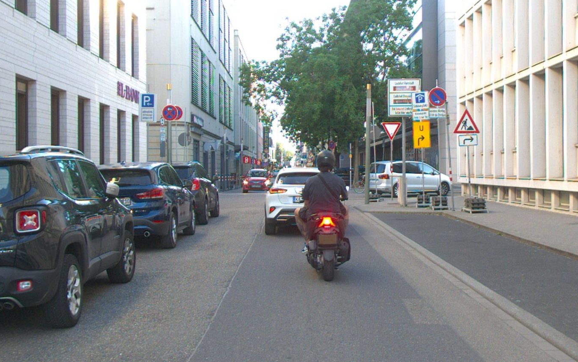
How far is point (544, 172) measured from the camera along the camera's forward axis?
65.9ft

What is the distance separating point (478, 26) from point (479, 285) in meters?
19.6

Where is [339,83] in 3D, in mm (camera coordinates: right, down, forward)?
(3102, -5656, 41694)

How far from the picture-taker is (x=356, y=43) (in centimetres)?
4273

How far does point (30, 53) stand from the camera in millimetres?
17828

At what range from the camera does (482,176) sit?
26.1 m

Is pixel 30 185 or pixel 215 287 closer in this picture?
pixel 30 185

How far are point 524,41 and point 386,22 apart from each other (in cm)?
2149

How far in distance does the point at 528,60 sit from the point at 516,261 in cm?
1218

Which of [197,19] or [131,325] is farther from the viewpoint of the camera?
[197,19]

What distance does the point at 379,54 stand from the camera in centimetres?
4188

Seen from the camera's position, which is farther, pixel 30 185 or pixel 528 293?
pixel 528 293

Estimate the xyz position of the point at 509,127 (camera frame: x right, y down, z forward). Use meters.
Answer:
(7.41, -1.70, 22.68)

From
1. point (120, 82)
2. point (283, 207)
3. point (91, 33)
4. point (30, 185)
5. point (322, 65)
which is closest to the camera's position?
point (30, 185)

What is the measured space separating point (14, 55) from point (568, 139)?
550 inches

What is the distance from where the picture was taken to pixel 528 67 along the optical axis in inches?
839

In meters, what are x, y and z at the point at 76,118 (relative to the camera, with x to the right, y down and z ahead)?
(-6.46, -1.83, 21.54)

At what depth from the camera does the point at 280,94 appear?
170ft

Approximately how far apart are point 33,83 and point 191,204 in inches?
236

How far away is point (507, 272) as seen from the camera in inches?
384

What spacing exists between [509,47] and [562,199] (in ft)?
20.1

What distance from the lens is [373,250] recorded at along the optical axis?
1279 cm

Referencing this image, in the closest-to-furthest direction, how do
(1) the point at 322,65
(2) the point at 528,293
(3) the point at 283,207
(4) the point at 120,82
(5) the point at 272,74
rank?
(2) the point at 528,293 < (3) the point at 283,207 < (4) the point at 120,82 < (1) the point at 322,65 < (5) the point at 272,74
